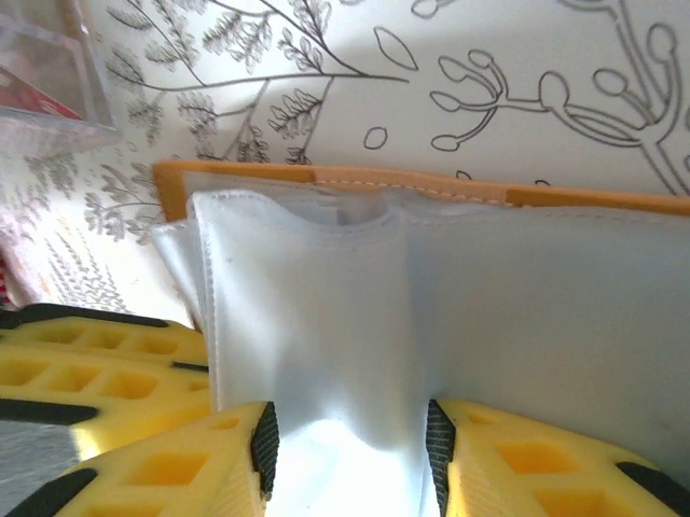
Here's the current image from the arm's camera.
Give the 3D distance separating the spot at column 605, row 363 and the spot at column 56, row 297. Answer in inches. Answer: Somewhere around 14.4in.
how about the spot at column 56, row 297, is it farther than 7in from the camera
Return a boolean. Answer: True
Measure the straight-line distance from the spot at column 620, row 420 to the spot at column 159, row 343. Answer in inches. Answer: Best guess: 4.2in.
How distant is the spot at column 15, row 262 from the spot at column 273, row 18, in inches? Answer: About 15.6in, straight-line.
Guess how far the spot at column 620, row 420 is from the lens. Answer in inches. Answer: Its depth is about 2.8in.
